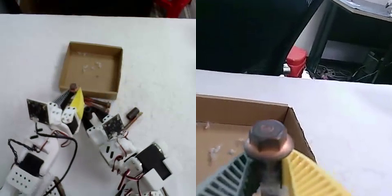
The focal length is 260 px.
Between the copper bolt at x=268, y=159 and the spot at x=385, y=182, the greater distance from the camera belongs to the spot at x=385, y=182.
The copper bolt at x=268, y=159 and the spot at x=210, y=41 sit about 52.2 centimeters from each other.
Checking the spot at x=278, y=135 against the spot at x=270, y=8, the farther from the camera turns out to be the spot at x=270, y=8.
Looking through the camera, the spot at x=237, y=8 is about 53.7 centimeters away.
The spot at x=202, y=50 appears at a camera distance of 58.4 centimeters.
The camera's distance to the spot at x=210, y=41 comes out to 57.5 centimeters.
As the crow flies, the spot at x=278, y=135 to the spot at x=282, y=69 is 66.0 centimeters.
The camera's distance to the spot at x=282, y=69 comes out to 75.7 centimeters.
